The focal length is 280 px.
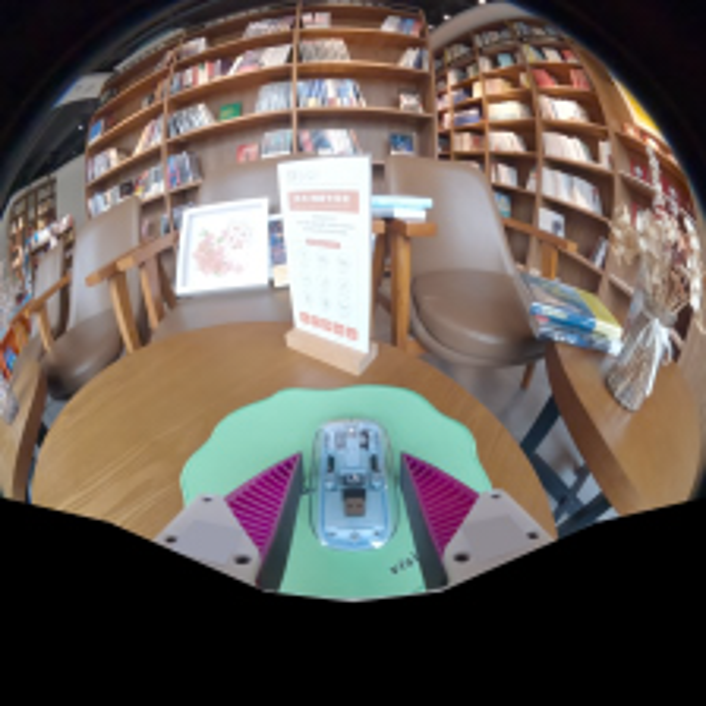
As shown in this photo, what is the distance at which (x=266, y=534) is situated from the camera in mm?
80

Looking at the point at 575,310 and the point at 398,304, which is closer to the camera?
the point at 575,310

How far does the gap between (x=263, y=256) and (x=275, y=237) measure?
2.62 inches

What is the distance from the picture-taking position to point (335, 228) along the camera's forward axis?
0.24 metres

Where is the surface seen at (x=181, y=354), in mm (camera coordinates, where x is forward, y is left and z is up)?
(330, 239, -4)

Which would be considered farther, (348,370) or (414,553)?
(348,370)

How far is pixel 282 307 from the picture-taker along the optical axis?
63.8cm

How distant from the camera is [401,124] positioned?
1441 mm

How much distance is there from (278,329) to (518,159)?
2.89 meters

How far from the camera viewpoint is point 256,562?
62mm

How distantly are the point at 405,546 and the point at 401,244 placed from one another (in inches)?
22.57

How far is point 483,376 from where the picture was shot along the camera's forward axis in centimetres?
111.1

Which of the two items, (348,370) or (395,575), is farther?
(348,370)

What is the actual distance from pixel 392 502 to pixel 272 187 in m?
0.91

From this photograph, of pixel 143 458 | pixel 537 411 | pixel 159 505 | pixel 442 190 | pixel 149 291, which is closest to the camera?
pixel 159 505

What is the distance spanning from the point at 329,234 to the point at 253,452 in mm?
208

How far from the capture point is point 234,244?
0.73m

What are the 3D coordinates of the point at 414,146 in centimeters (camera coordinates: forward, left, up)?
(144.4, -41.3, 138.8)

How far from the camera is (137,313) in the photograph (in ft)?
2.27

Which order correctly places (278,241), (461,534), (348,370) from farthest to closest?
(278,241) > (348,370) > (461,534)

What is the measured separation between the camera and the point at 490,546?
0.210ft

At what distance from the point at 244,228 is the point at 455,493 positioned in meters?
0.84

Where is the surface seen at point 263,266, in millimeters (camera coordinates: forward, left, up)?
(743, 261, 248)
